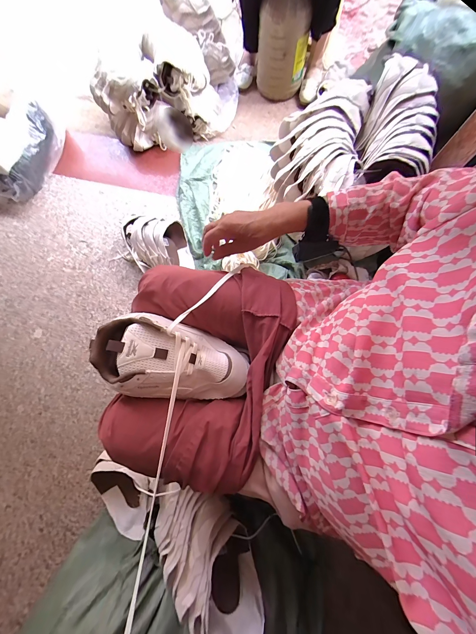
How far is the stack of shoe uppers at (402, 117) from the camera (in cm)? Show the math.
Edge pixels: (398, 52), (373, 182)
Actual size ≈ 36.8 cm
Size in pixels = sqrt((398 - 373)^2 + (182 - 52)^2) = 132 px
Focal length ≈ 250 px
Distance = focal length * actual size / size in pixels = 250 * 36.8 / 132 = 69.7 cm
